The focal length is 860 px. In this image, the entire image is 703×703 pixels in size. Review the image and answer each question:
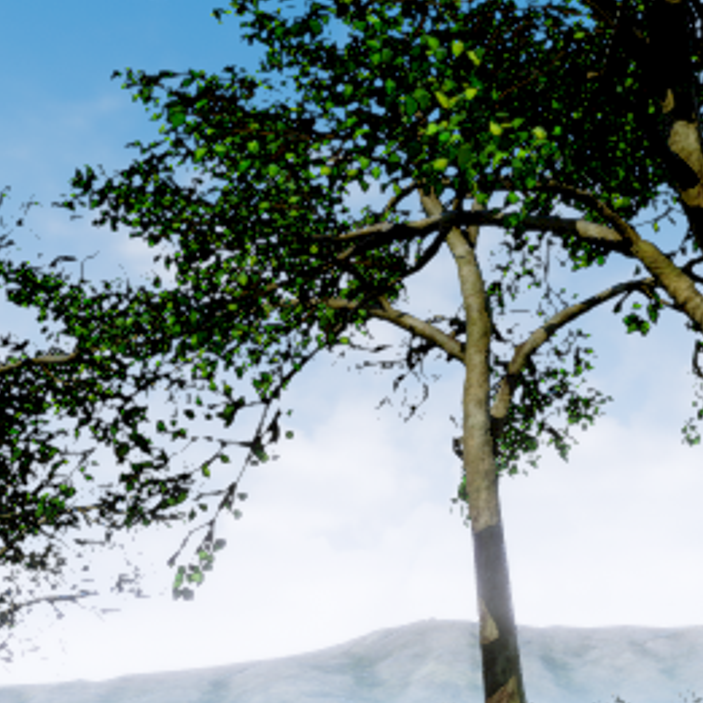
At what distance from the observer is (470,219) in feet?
45.1

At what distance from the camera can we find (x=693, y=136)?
11.7 metres

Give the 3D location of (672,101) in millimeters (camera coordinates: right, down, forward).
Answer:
(4913, -3822, 12013)

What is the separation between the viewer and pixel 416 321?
92.5ft

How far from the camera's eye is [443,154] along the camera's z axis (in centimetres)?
719

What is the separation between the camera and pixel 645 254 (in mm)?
11438

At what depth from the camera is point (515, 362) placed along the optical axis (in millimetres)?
26325

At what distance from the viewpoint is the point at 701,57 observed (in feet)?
31.4

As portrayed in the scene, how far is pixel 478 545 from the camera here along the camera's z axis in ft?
79.2

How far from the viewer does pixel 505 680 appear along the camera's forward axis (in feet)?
75.5
